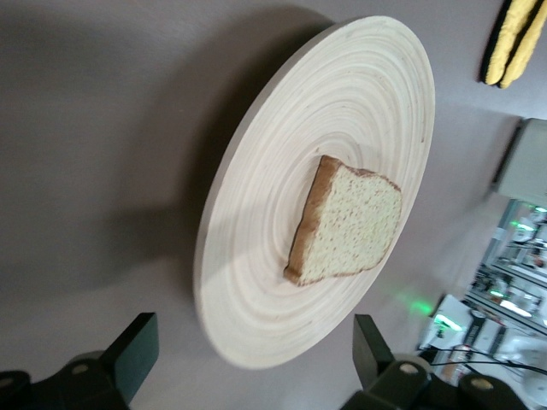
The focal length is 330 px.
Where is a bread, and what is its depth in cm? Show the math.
Location: (351, 223)
Edges: (330, 277), (367, 170)
Apparent size = sqrt((367 - 330)^2 + (277 - 170)^2) = 113 px
Physical size ≈ 11.2 cm
Distance from the camera = focal length * physical size / apparent size = 330 * 11.2 / 113 = 32.7 cm
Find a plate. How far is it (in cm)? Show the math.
Location: (282, 196)
Edges: (234, 365), (392, 19)
Apparent size = sqrt((392 - 234)^2 + (365 - 19)^2) = 380 px
Physical size ≈ 28.0 cm
Distance from the camera = focal length * physical size / apparent size = 330 * 28.0 / 380 = 24.3 cm
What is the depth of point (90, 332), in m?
0.200
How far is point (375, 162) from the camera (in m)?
0.349
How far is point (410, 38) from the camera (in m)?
0.259
